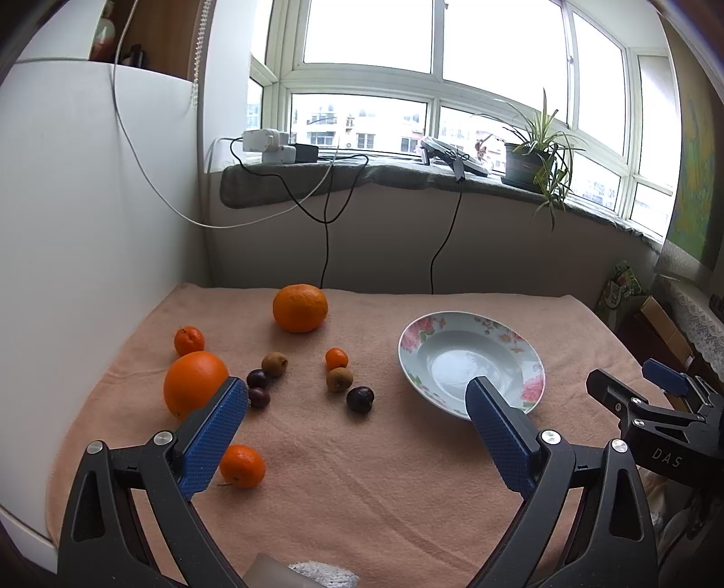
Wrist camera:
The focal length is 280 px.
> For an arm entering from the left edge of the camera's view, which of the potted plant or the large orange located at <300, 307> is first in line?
the large orange
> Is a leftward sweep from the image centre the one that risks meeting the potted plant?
no
